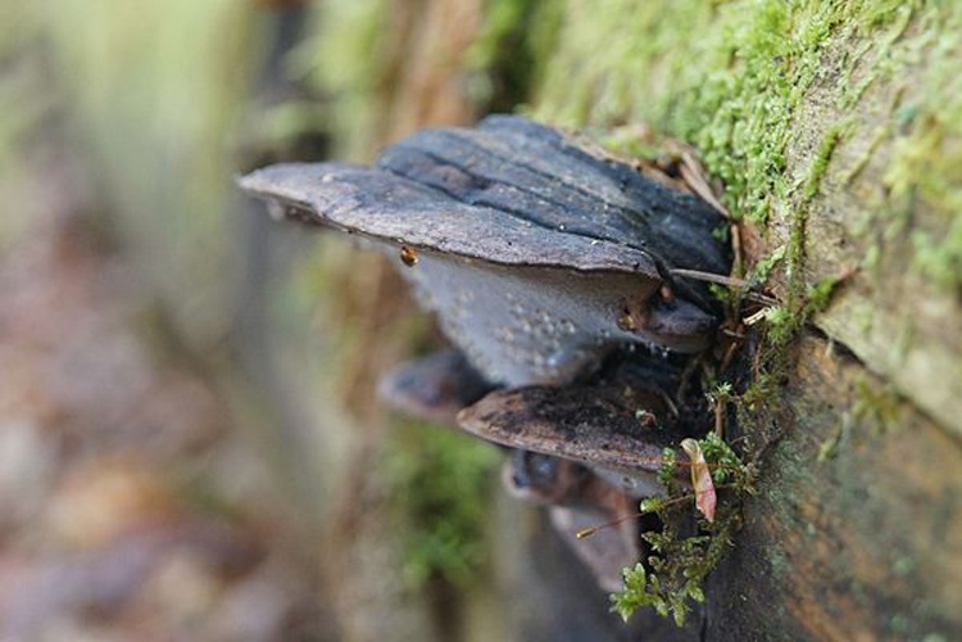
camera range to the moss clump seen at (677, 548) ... 27.8 centimeters
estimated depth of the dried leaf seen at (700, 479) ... 26.7 centimeters
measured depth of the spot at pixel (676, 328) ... 27.0 centimeters
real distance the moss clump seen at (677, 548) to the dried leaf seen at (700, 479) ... 1.7 centimeters
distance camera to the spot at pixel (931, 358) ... 22.6 centimeters
